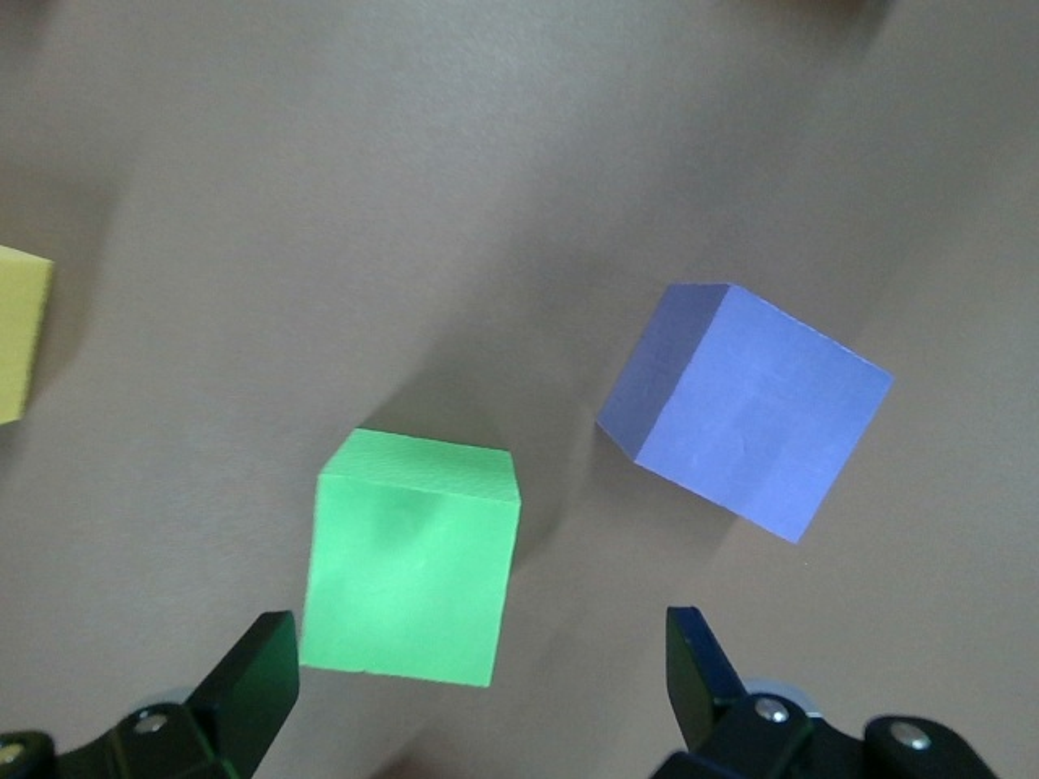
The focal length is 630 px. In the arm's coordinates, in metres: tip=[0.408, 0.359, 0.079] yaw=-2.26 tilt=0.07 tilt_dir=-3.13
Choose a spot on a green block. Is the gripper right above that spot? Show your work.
Green block: at (409, 554)
Going straight down, the gripper lands at: (482, 587)
Error right in the image ≈ -0.020 m
Error up in the image ≈ 0.010 m
Image right, in the arm's axes = (cos(yaw), sin(yaw)) = (cos(-2.26), sin(-2.26)) = (-0.636, -0.772)
Image up, in the arm's axes = (-sin(yaw), cos(yaw)) = (0.772, -0.636)
Move = error right * image right + error up * image up = -0.020 * (-0.636, -0.772) + 0.010 * (0.772, -0.636) = (0.020, 0.009) m
Goal = tip + move = (0.408, 0.359) + (0.020, 0.009) = (0.428, 0.368) m
Length of the move = sqrt(0.020^2 + 0.009^2) = 0.022 m
Lined up (within 0.02 m)? 0.022 >= 0.02, so no
